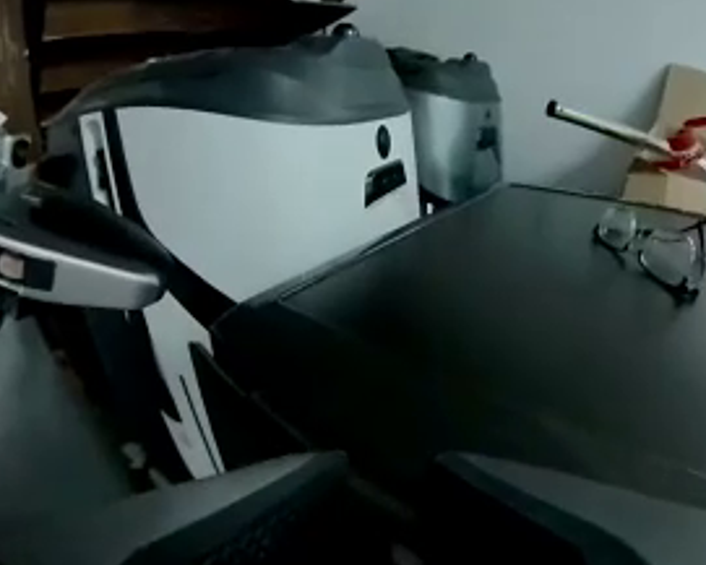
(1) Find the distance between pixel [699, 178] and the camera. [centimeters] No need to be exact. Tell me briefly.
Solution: Around 58 centimeters.
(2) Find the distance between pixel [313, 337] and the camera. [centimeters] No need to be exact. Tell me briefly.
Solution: Around 25 centimeters.
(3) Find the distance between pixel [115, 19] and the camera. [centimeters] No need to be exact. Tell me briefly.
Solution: Around 107 centimeters.
